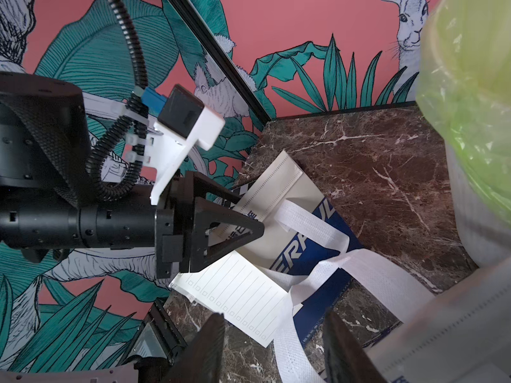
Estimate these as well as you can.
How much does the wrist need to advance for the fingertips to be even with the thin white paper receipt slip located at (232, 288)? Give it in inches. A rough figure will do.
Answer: 5 inches.
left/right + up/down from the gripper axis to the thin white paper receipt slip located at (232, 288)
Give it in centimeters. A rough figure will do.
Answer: Left: 5 centimeters, down: 12 centimeters.
